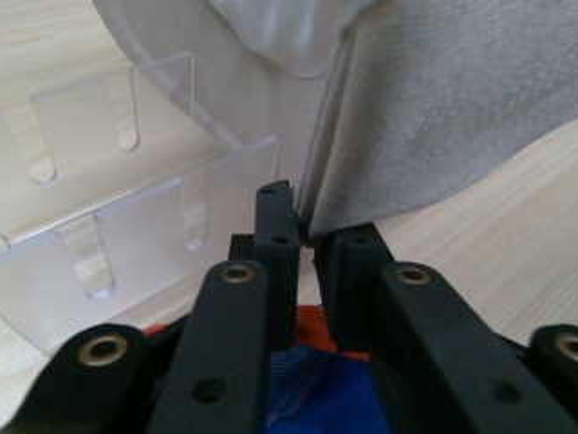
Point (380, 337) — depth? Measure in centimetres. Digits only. 8.1
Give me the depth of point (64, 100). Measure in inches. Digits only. 5.9
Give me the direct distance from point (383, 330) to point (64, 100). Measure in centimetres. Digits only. 14.5
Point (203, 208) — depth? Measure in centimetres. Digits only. 14.6
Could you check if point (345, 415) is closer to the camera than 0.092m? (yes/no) no
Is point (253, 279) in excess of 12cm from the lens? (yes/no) no
